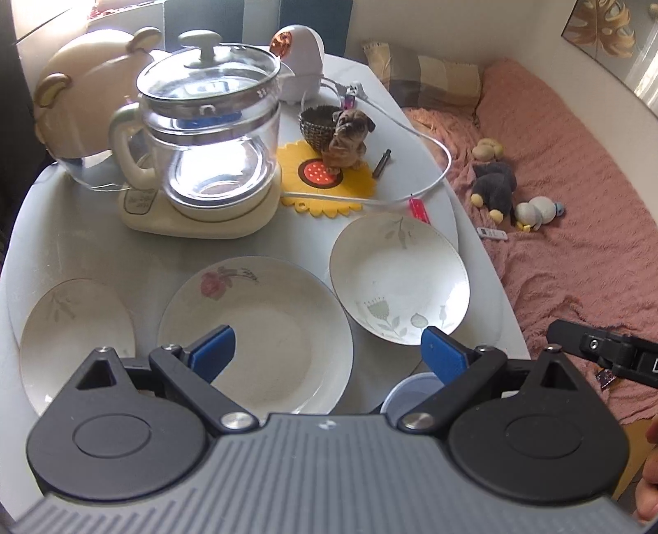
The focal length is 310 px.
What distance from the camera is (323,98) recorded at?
60.2cm

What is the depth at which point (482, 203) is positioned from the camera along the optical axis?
1075 mm

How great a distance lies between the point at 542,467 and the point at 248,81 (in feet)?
1.044

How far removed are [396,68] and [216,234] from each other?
4.628ft

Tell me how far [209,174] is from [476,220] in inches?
38.41

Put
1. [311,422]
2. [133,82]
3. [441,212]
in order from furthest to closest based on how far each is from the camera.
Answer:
[441,212] → [133,82] → [311,422]

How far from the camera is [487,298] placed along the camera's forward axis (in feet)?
1.440

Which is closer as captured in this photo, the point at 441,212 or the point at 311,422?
the point at 311,422

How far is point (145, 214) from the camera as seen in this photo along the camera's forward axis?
350 millimetres

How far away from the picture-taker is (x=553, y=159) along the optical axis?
1.115 m

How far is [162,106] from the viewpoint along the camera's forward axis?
229 mm

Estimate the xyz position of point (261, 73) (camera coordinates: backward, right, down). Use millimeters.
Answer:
(-257, -65, -182)

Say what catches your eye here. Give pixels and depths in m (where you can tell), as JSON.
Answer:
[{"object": "white cable", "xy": [425, 191]}, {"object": "basket", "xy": [317, 131], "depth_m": 0.455}, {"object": "bear-shaped appliance", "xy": [82, 102]}]

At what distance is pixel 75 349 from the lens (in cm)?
27.2

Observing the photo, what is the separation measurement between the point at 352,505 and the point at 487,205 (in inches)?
48.81

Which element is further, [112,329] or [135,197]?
[135,197]

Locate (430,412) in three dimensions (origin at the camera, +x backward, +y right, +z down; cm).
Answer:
(-6.4, 2.4, 3.6)

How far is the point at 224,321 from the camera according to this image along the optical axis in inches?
12.14
